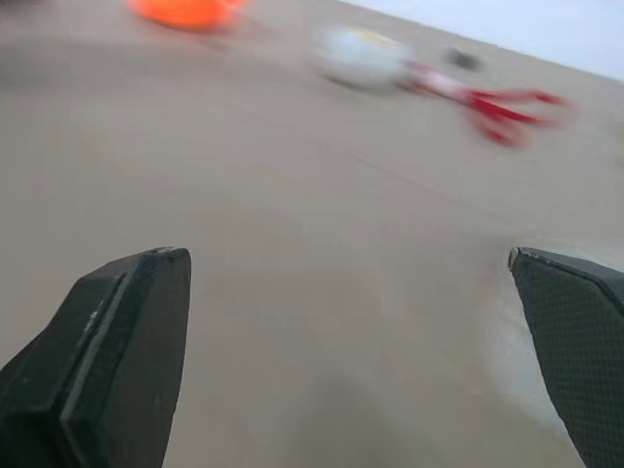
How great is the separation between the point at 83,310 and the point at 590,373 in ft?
0.251

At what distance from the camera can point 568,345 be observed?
8.2 cm

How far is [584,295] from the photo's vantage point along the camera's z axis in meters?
0.077

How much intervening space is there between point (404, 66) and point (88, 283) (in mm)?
354

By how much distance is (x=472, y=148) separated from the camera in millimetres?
319

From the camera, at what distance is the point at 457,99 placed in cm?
38.7

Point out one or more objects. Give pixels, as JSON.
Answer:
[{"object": "table", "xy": [280, 147]}]

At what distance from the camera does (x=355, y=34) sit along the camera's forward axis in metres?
0.373

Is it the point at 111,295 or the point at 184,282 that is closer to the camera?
the point at 111,295

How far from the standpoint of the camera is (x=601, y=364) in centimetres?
7.2

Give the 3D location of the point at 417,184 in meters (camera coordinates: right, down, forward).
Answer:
(0.059, -0.028, 0.269)

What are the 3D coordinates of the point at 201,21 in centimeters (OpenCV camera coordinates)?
(-10.0, -19.2, 42.4)

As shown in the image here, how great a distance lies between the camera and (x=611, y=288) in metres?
0.073

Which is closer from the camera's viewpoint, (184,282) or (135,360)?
(135,360)

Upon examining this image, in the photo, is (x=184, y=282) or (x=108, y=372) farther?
(x=184, y=282)

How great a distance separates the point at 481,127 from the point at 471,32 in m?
0.312

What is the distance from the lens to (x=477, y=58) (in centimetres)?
52.5

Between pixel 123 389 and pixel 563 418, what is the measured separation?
0.071m
